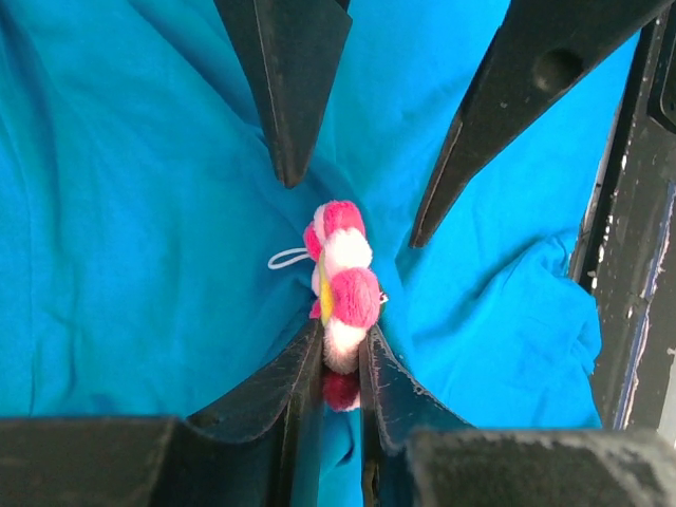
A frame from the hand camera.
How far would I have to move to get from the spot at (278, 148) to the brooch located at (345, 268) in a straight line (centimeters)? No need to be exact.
4cm
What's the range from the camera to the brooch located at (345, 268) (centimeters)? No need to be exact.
13cm
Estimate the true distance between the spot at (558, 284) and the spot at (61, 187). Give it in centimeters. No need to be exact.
24cm
